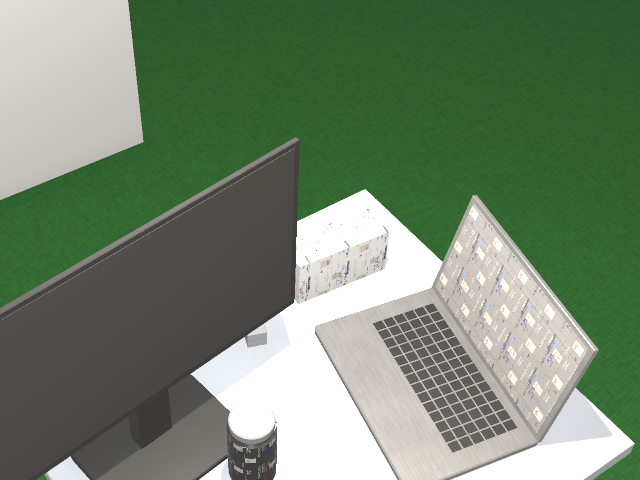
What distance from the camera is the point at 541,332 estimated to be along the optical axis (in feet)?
4.95

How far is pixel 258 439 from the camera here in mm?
1392

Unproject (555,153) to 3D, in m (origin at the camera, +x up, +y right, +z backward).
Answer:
(0.262, 0.713, -3.161)

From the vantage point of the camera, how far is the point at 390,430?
1.55m

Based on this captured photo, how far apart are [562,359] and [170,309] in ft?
1.83

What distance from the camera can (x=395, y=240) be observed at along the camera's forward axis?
1836 mm

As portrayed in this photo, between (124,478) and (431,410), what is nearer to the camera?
(124,478)

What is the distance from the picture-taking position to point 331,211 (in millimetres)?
1881

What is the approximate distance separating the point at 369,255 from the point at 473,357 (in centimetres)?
24.3

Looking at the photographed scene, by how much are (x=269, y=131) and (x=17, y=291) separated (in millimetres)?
917

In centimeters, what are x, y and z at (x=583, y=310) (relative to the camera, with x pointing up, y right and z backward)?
(-18.4, 68.9, -272.9)

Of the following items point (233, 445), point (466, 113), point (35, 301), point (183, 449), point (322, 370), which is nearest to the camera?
point (35, 301)

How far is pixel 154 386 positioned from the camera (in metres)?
1.42

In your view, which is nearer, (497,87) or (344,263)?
(344,263)

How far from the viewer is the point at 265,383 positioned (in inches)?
63.46

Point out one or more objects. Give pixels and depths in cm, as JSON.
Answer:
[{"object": "jar", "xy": [252, 441], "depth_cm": 139.2}, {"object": "box", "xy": [339, 254], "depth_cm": 169.1}]

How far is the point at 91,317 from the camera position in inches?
48.66

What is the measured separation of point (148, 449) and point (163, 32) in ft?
7.41
